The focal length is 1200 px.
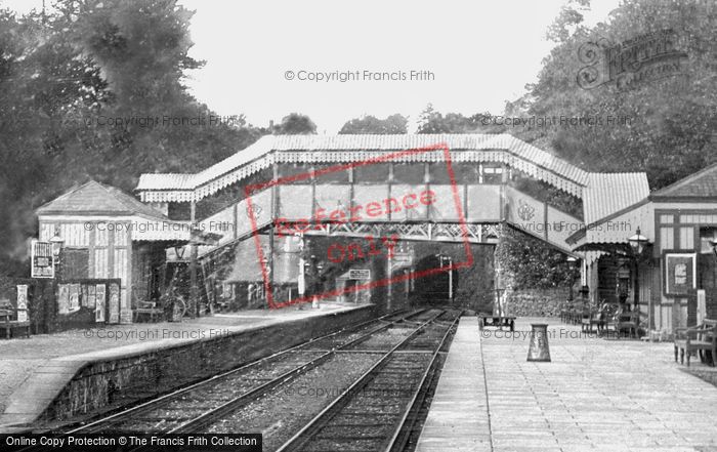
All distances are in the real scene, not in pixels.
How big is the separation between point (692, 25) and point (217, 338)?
3375cm

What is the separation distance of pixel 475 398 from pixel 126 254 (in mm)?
18765

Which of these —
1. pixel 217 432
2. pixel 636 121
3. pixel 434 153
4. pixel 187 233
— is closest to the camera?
pixel 217 432

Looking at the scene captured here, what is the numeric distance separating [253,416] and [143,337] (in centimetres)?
931

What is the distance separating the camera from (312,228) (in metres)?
45.4

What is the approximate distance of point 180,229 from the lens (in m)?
33.9

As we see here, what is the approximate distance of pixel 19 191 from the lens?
45.7 metres

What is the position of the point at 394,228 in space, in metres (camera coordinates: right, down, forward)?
(1.43, 0.08, 47.03)

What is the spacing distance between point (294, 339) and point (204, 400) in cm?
1585

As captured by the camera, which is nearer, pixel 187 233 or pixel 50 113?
pixel 187 233

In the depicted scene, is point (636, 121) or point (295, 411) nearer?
point (295, 411)

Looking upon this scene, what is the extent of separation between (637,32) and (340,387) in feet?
119

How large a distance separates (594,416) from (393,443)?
280 cm

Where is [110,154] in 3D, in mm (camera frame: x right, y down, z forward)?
(-10824, -3124, 52125)

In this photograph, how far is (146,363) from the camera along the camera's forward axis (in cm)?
1872

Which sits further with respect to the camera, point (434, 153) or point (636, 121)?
point (636, 121)

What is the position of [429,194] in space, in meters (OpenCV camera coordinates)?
(2.56, -1.14, 43.00)

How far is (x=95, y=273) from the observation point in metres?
32.0

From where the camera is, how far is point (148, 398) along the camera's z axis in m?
16.7

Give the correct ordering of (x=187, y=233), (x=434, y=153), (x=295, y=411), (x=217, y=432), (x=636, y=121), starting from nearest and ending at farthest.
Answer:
(x=217, y=432), (x=295, y=411), (x=187, y=233), (x=434, y=153), (x=636, y=121)

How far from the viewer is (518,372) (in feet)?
62.7

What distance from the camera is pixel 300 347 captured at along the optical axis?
28969 millimetres

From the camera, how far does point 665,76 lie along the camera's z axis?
5000 cm
